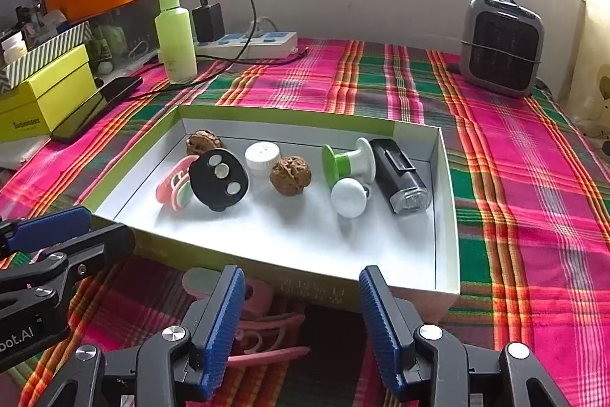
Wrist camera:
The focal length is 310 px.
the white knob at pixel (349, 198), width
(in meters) 0.025 m.
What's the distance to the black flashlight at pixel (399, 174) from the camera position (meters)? 0.202 m.
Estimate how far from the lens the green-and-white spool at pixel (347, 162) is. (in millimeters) 211 mm.
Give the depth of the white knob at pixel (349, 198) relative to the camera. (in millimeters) 196 mm.
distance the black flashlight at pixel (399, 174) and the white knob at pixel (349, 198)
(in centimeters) 4.0 cm.
